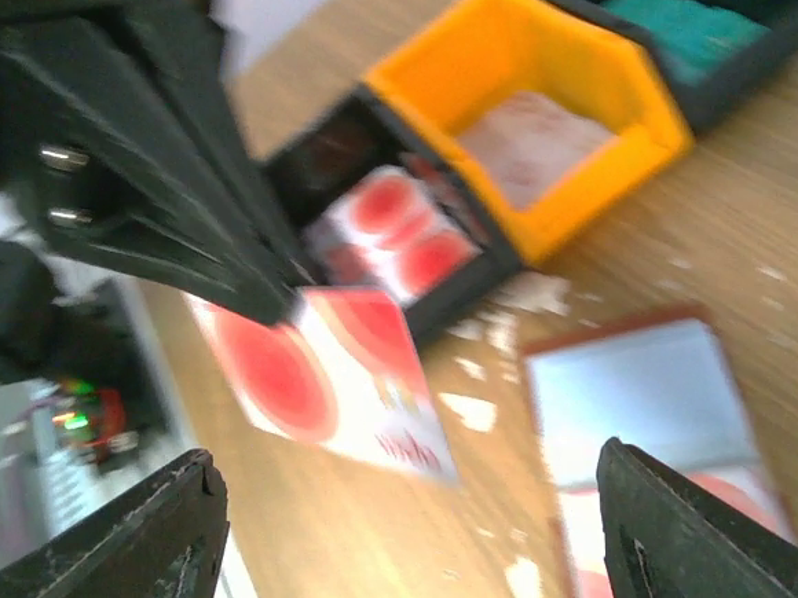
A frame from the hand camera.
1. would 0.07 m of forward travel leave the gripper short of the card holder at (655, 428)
yes
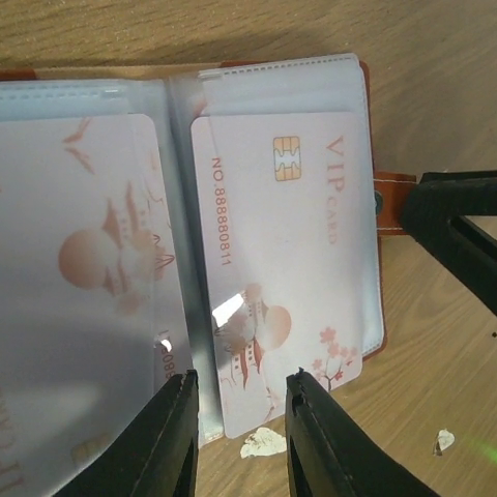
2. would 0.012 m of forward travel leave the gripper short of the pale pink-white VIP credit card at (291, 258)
yes
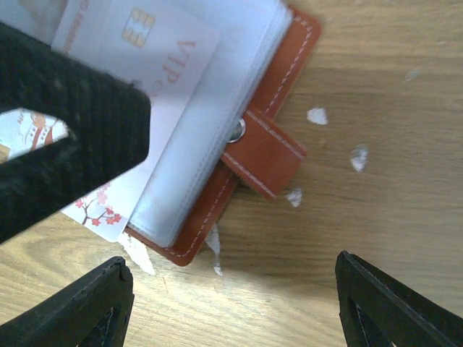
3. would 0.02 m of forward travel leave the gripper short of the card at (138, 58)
yes
